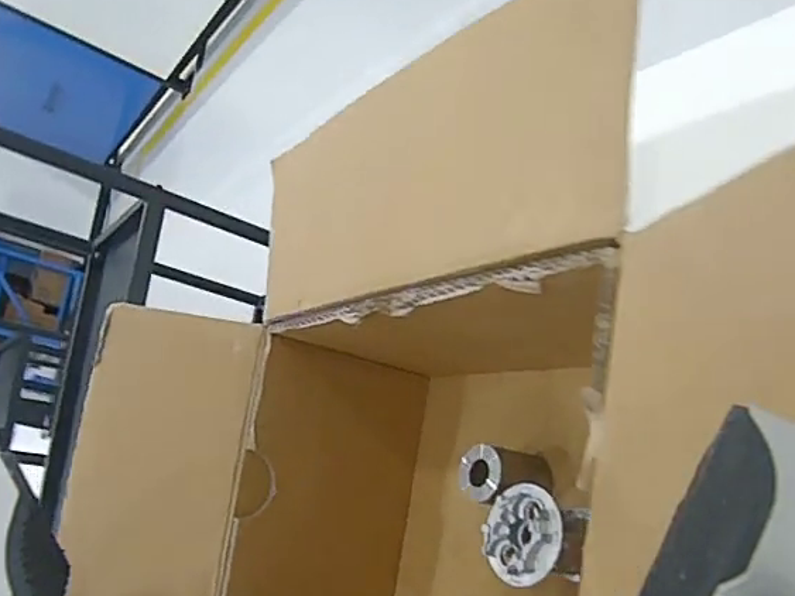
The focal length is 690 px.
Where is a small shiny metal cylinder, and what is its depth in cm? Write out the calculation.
Location: (489, 471)
Edge pixels: (459, 473), (550, 473)
Apparent size = 550 - 459 = 91 px
Real size ≈ 5.9 cm
Depth = focal length · real size / apparent size = 690 · 5.9 / 91 = 44.7 cm
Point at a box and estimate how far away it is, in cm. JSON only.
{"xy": [263, 492], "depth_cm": 48.8}
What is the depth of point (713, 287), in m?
0.204
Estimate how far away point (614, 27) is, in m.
0.260
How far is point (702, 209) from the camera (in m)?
0.215
